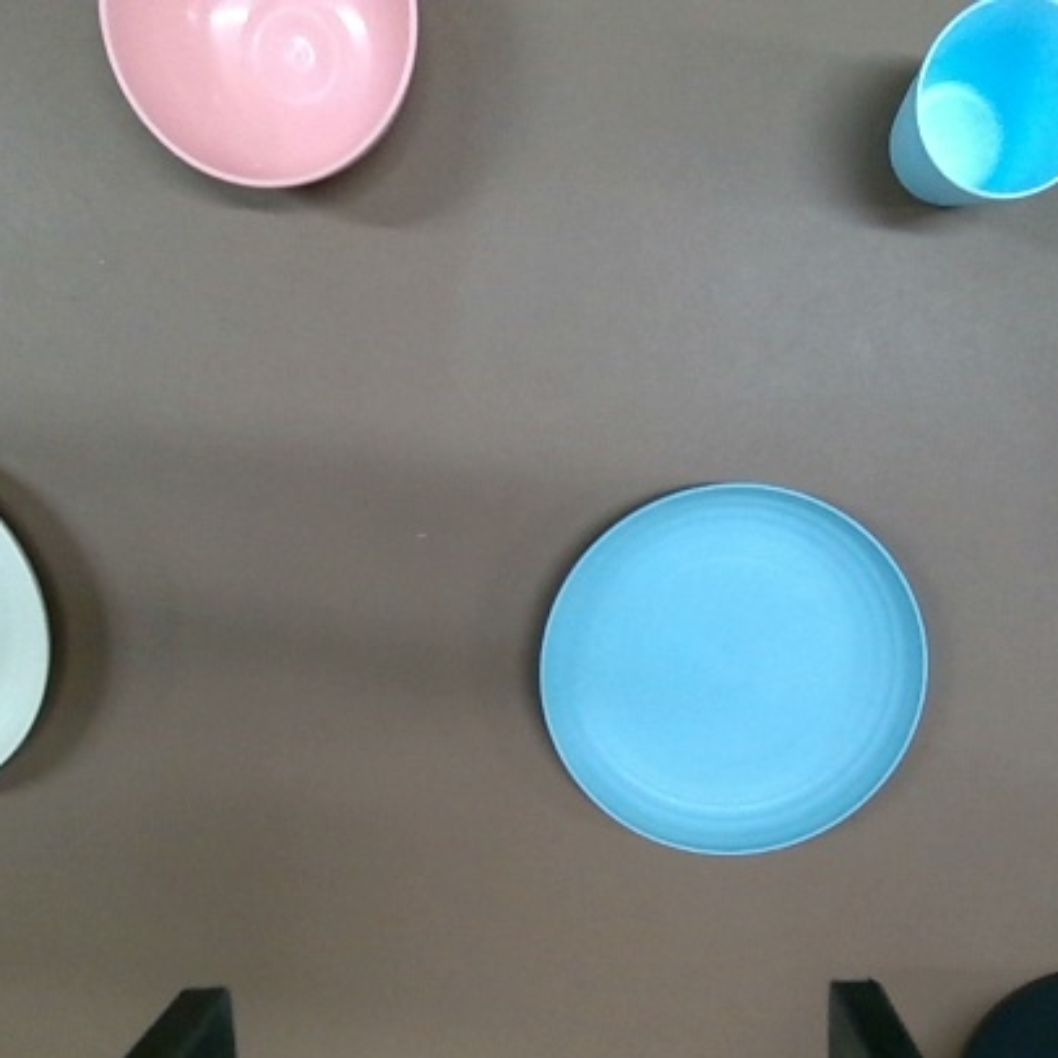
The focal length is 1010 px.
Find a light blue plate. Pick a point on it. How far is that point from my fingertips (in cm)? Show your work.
Where the fingertips would meet: at (536, 996), depth ~ 16.4 cm
Light blue plate: at (733, 663), depth ~ 54.2 cm
Ahead = object depth - fingertip depth = 54.2 - 16.4 = 37.8 cm
Right of the fingertips ~ 8.1 cm
Down from the fingertips ~ -4.2 cm
Straight-line distance = sqrt(ahead**2 + right**2 + down**2) = sqrt(37.8**2 + 8.1**2 + (-4.2)**2) = 38.9 cm
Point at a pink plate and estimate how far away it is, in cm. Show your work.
Pixel: (269, 92)
Edges: (126, 93), (402, 93)
Apparent span = 402 - 126 = 276 px
True span ~ 12.2 cm
Depth = focal length * true span / apparent span = 1010 * 12.2 / 276 = 44.6 cm
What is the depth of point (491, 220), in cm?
49.6
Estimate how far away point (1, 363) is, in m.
0.514
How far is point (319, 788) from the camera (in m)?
0.566
